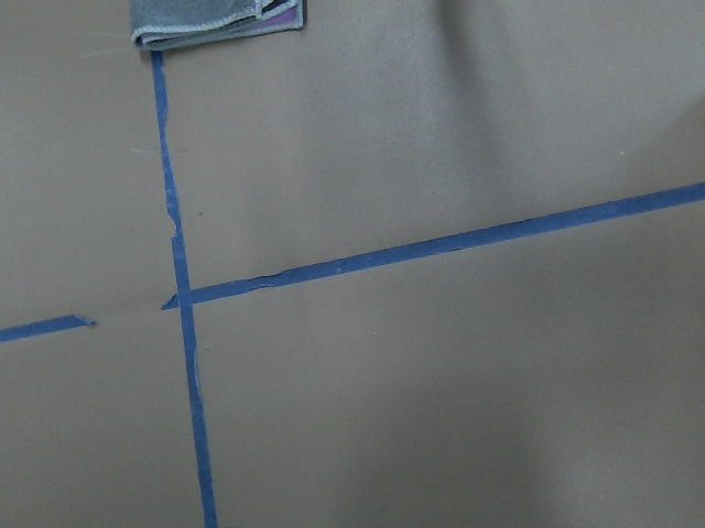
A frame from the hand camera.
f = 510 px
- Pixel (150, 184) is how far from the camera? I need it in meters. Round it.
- About 0.38 meters
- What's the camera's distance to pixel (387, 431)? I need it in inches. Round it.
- About 13 inches
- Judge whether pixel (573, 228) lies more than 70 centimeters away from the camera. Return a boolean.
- False
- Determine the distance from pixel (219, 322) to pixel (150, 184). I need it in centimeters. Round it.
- About 12 centimeters
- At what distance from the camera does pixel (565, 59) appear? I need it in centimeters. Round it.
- About 32 centimeters
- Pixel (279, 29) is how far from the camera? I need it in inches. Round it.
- About 14 inches
